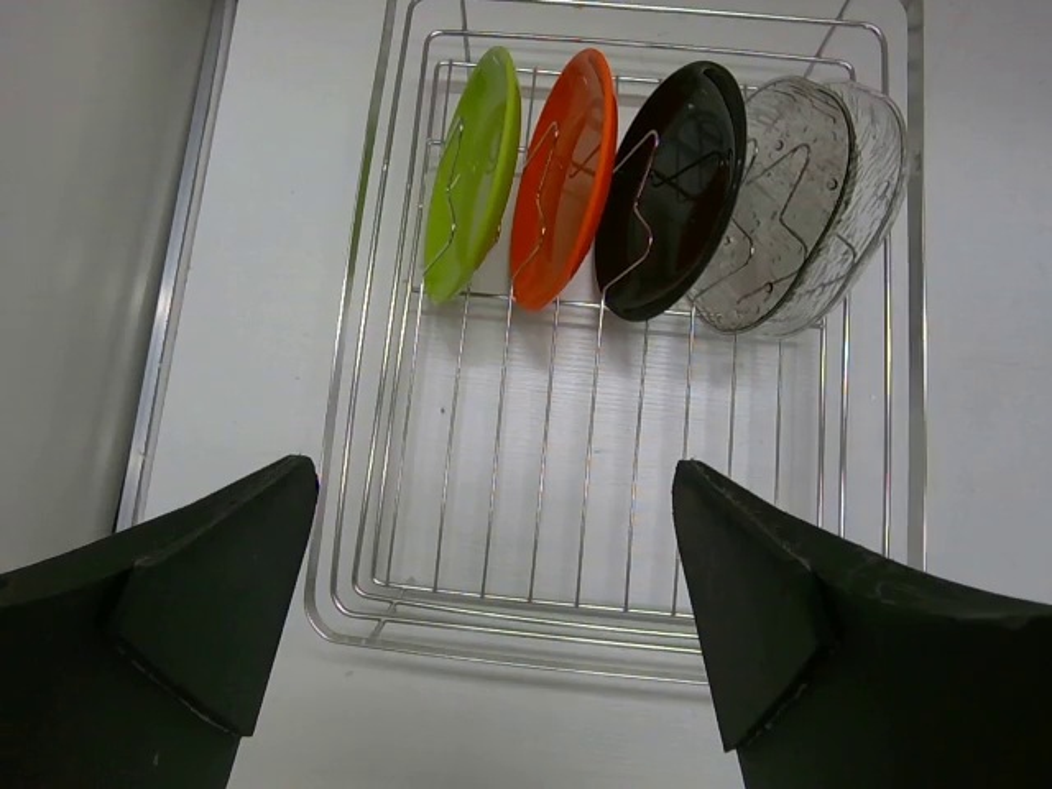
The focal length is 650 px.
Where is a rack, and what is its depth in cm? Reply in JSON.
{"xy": [505, 442], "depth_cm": 43.9}
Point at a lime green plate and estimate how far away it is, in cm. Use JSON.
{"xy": [480, 148], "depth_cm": 35.3}
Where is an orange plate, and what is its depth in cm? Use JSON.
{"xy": [567, 171], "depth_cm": 36.2}
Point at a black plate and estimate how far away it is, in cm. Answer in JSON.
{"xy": [696, 110], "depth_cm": 35.4}
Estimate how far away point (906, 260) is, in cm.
45.5
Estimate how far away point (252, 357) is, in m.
0.453
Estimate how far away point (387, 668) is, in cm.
41.8
